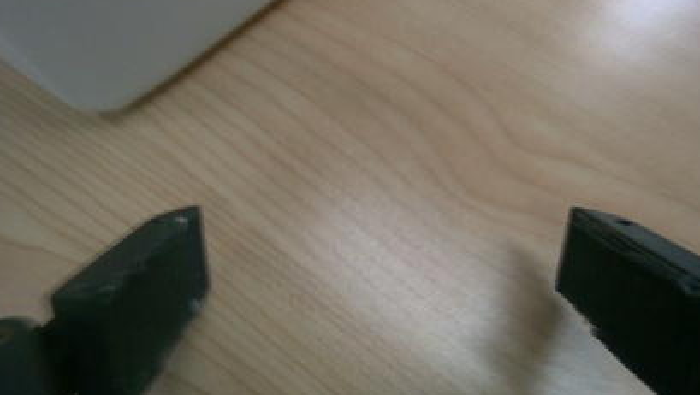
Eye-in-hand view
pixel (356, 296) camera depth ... 10.0cm.
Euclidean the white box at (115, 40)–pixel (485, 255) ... 12.1cm.
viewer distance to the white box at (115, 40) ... 10.4cm.
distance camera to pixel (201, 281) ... 8.5cm.
